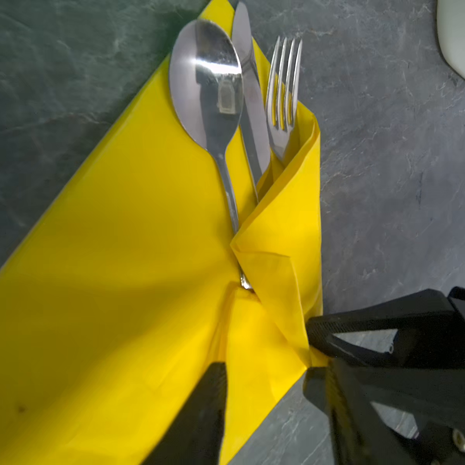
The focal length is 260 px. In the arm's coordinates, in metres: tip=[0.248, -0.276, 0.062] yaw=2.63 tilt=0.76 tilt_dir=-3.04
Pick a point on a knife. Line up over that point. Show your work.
Knife: at (248, 73)
Going straight down, the gripper lands at: (211, 333)
Gap right in the image ≈ 0.020 m
Gap up in the image ≈ 0.122 m
Image right, in the arm's axes = (cos(yaw), sin(yaw)) = (cos(2.63), sin(2.63)) = (-0.872, 0.490)
Image up, in the arm's axes = (-sin(yaw), cos(yaw)) = (-0.490, -0.872)
Move = gap right * image right + gap up * image up = 0.020 * (-0.872, 0.490) + 0.122 * (-0.490, -0.872) = (-0.077, -0.097) m
Target = tip + move = (0.248, -0.276) + (-0.077, -0.097) = (0.171, -0.373) m
Distance to move = sqrt((-0.077)^2 + (-0.097)^2) = 0.124 m
Already lined up (within 0.02 m)? 0.124 >= 0.02, so no
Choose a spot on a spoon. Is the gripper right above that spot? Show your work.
Spoon: at (205, 80)
Going straight down, the gripper lands at: (211, 333)
Gap right in the image ≈ -0.007 m
Gap up in the image ≈ 0.107 m
Image right, in the arm's axes = (cos(yaw), sin(yaw)) = (cos(2.63), sin(2.63)) = (-0.872, 0.490)
Image up, in the arm's axes = (-sin(yaw), cos(yaw)) = (-0.490, -0.872)
Move = gap right * image right + gap up * image up = -0.007 * (-0.872, 0.490) + 0.107 * (-0.490, -0.872) = (-0.046, -0.097) m
Target = tip + move = (0.248, -0.276) + (-0.046, -0.097) = (0.202, -0.373) m
Distance to move = sqrt((-0.046)^2 + (-0.097)^2) = 0.107 m
Lined up (within 0.02 m)? 0.107 >= 0.02, so no
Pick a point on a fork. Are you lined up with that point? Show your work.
Fork: at (283, 88)
Going straight down, the gripper lands at: (211, 333)
Gap right in the image ≈ 0.044 m
Gap up in the image ≈ 0.122 m
Image right, in the arm's axes = (cos(yaw), sin(yaw)) = (cos(2.63), sin(2.63)) = (-0.872, 0.490)
Image up, in the arm's axes = (-sin(yaw), cos(yaw)) = (-0.490, -0.872)
Move = gap right * image right + gap up * image up = 0.044 * (-0.872, 0.490) + 0.122 * (-0.490, -0.872) = (-0.098, -0.085) m
Target = tip + move = (0.248, -0.276) + (-0.098, -0.085) = (0.150, -0.361) m
Distance to move = sqrt((-0.098)^2 + (-0.085)^2) = 0.130 m
Lined up (within 0.02 m)? 0.130 >= 0.02, so no
